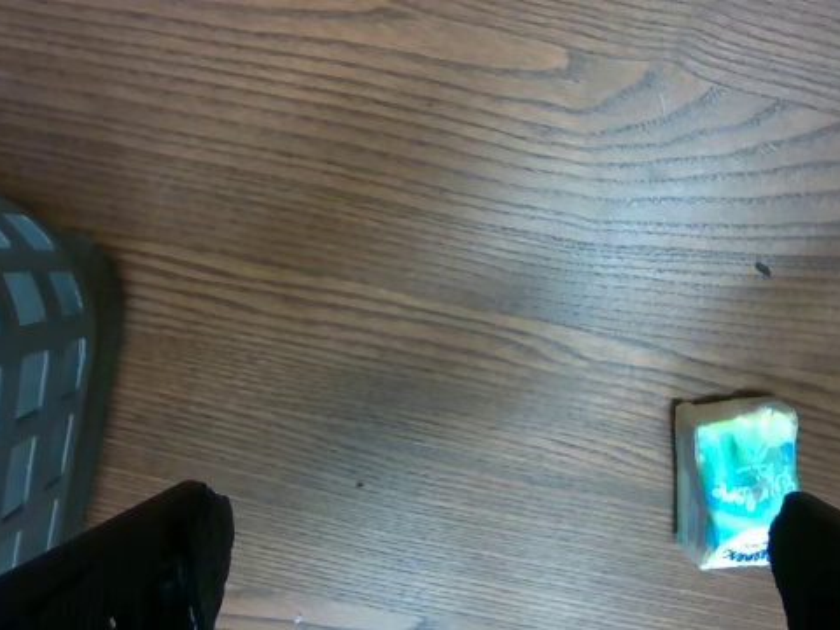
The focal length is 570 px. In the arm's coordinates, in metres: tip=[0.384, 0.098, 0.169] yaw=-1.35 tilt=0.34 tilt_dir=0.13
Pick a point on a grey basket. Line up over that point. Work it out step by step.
Grey basket: pixel (18, 308)
Spot straight below the gripper: (482, 343)
Error right in the image ≈ -0.148 m
Error up in the image ≈ 0.024 m
Image right, in the arm's axes = (cos(yaw), sin(yaw)) = (cos(-1.35), sin(-1.35)) = (0.219, -0.976)
Image up, in the arm's axes = (-sin(yaw), cos(yaw)) = (0.976, 0.219)
Move = error right × image right + error up × image up = -0.148 × (0.219, -0.976) + 0.024 × (0.976, 0.219) = (-0.009, 0.150) m
New position = tip + move = (0.384, 0.098) + (-0.009, 0.150) = (0.375, 0.248) m
Distance to move = √((-0.009)² + 0.150²) = 0.150 m
Lined up before the move (within 0.02 m)? 0.150 ≥ 0.02, so no
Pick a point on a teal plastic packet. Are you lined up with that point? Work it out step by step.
Teal plastic packet: pixel (734, 434)
Spot straight below the gripper: (482, 343)
Error right in the image ≈ 0.111 m
Error up in the image ≈ -0.035 m
Image right, in the arm's axes = (cos(yaw), sin(yaw)) = (cos(-1.35), sin(-1.35)) = (0.219, -0.976)
Image up, in the arm's axes = (-sin(yaw), cos(yaw)) = (0.976, 0.219)
Move = error right × image right + error up × image up = 0.111 × (0.219, -0.976) + (-0.035) × (0.976, 0.219) = (-0.010, -0.116) m
New position = tip + move = (0.384, 0.098) + (-0.010, -0.116) = (0.374, -0.018) m
Distance to move = √((-0.010)² + (-0.116)²) = 0.116 m
Lined up (within 0.02 m)? 0.116 ≥ 0.02, so no
